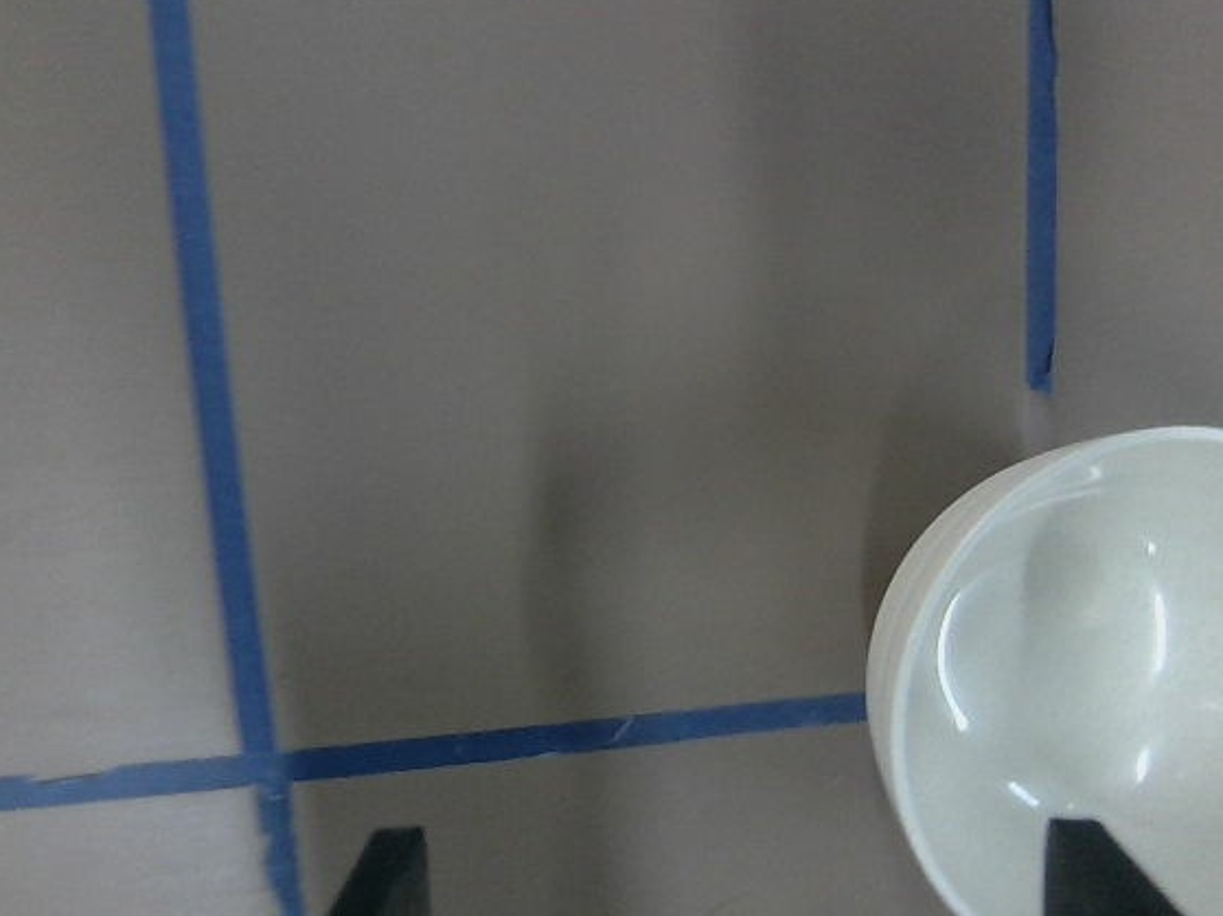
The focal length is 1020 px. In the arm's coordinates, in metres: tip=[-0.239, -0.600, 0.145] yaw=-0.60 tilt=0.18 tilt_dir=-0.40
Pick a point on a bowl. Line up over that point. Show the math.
Bowl: pixel (1110, 640)
Spot straight below the gripper: (611, 638)
Error right in the image ≈ 0.161 m
Error up in the image ≈ -0.010 m
Image right, in the arm's axes = (cos(yaw), sin(yaw)) = (cos(-0.60), sin(-0.60)) = (0.825, -0.565)
Image up, in the arm's axes = (-sin(yaw), cos(yaw)) = (0.565, 0.825)
Move = error right * image right + error up * image up = 0.161 * (0.825, -0.565) + (-0.010) * (0.565, 0.825) = (0.127, -0.099) m
Target = tip + move = (-0.239, -0.600) + (0.127, -0.099) = (-0.112, -0.699) m
Length of the move = sqrt(0.127^2 + (-0.099)^2) = 0.161 m
Lined up before the move (within 0.02 m)? 0.161 >= 0.02, so no
